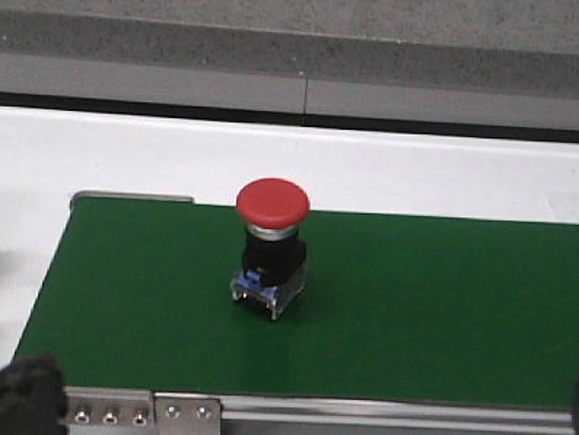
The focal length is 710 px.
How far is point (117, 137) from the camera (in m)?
0.625
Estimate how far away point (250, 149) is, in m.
0.627
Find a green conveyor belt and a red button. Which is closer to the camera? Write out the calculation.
Green conveyor belt: pixel (417, 310), depth ≈ 41.3 cm
Red button: pixel (271, 202), depth ≈ 36.7 cm
Compare the depths: 36.7 < 41.3
Closer to the camera: red button
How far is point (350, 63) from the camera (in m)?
0.613
